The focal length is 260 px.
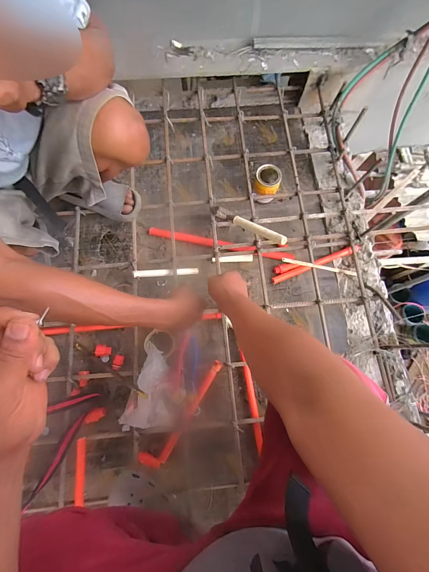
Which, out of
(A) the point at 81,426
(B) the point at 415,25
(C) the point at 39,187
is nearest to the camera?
(C) the point at 39,187

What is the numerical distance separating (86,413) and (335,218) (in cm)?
101.7

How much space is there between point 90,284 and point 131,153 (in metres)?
0.255

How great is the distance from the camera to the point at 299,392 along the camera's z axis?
29.3 cm

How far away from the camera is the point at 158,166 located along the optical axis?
3.222 feet

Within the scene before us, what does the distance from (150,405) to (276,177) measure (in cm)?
80.3

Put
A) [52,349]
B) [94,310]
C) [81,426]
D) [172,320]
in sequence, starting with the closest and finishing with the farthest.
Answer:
[52,349] < [94,310] < [172,320] < [81,426]

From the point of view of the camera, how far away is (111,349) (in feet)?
2.617

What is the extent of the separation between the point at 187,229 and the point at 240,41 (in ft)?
2.242

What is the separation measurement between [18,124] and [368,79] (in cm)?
113.1

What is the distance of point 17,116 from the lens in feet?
1.468

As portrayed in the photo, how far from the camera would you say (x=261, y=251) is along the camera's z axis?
83.3 cm

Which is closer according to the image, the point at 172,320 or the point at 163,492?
the point at 172,320

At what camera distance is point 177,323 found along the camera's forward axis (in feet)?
1.729

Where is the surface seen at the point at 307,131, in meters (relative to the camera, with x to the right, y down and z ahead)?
(0.370, -0.613, 1.041)

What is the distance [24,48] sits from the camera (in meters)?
0.364

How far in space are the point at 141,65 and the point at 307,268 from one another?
2.982 feet

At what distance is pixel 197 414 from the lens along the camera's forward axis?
2.480 ft

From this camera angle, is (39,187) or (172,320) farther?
(39,187)

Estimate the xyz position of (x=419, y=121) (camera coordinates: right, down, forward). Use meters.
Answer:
(0.945, -0.759, 1.208)

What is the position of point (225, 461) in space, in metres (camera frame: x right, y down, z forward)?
(0.030, 0.494, 0.738)

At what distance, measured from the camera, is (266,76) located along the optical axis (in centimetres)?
95.7

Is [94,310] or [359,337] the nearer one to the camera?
[94,310]
